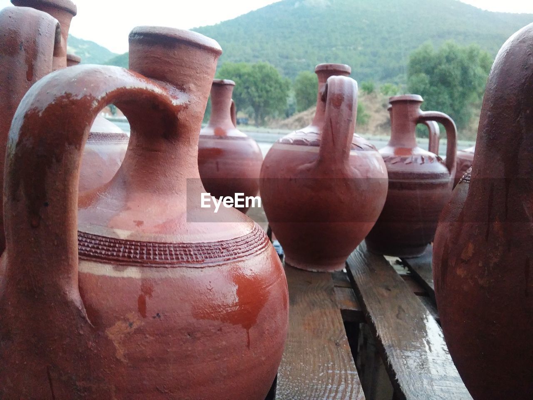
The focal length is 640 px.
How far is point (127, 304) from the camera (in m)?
0.49
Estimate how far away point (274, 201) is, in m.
0.94
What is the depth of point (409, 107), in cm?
107.3
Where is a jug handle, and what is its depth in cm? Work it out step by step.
Pixel: (59, 167)
Edge pixels: (16, 291), (106, 67)
Span in the image = sqrt((106 - 16)**2 + (291 - 67)**2) = 241 px
True span ~ 18.1 cm
Distance from the camera = focal length * true span / span in the image = 640 * 18.1 / 241 = 48.1 cm
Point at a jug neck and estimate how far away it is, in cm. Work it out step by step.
Pixel: (186, 84)
Edge pixels: (162, 191), (180, 30)
Span in the image = sqrt((180 - 162)**2 + (191 - 30)**2) = 162 px
True span ~ 14.2 cm
Distance from the camera = focal length * true span / span in the image = 640 * 14.2 / 162 = 56.1 cm
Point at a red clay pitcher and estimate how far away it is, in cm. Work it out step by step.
Pixel: (323, 182)
Edge pixels: (310, 268), (341, 66)
Span in the image = sqrt((341 - 310)**2 + (268 - 66)**2) = 204 px
True span ~ 29.3 cm
Distance from the camera = focal length * true span / span in the image = 640 * 29.3 / 204 = 91.9 cm
